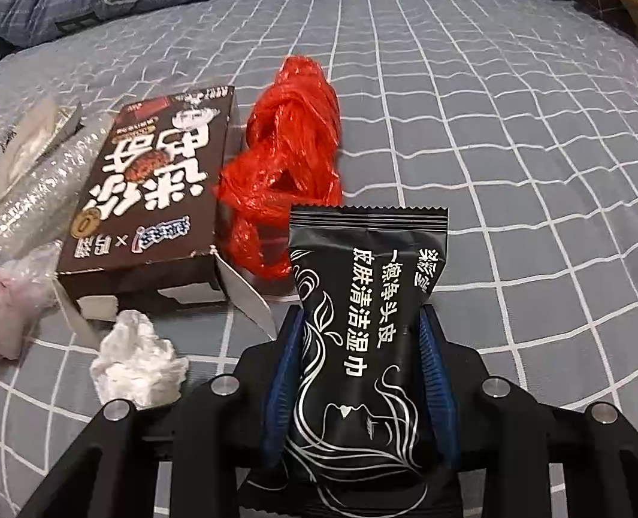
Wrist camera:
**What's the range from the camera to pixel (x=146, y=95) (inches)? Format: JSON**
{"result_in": 13.5}

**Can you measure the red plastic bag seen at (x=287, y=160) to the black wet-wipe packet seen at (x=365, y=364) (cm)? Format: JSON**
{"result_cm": 10.9}

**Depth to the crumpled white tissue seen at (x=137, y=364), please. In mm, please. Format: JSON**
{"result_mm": 136}

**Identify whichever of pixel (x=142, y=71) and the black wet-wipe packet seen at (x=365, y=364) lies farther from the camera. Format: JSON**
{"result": "pixel (x=142, y=71)"}

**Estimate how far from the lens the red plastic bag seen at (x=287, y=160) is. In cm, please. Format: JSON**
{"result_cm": 17.4}

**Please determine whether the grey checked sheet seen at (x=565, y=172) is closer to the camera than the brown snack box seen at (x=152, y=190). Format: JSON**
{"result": false}

